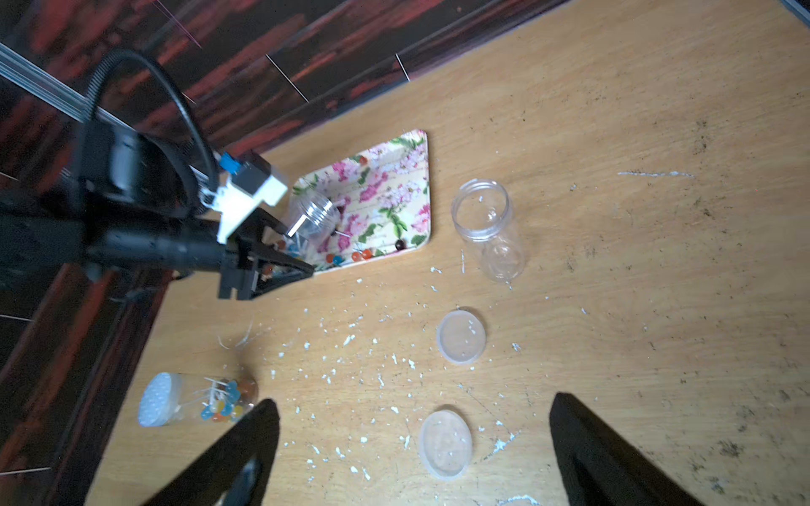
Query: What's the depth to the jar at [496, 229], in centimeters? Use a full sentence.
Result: The distance from the camera to the jar at [496, 229] is 23.7 centimeters.
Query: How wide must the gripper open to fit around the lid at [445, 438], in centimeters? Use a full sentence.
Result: A grasp on the lid at [445, 438] requires a jaw opening of about 5.6 centimeters.
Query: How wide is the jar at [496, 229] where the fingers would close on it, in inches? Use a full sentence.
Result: The breadth of the jar at [496, 229] is about 1.8 inches.
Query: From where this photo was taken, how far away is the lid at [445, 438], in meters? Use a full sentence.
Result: Measured from the camera, the lid at [445, 438] is 0.291 meters away.
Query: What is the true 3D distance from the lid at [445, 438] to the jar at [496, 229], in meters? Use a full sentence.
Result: The straight-line distance between the lid at [445, 438] and the jar at [496, 229] is 0.207 meters.
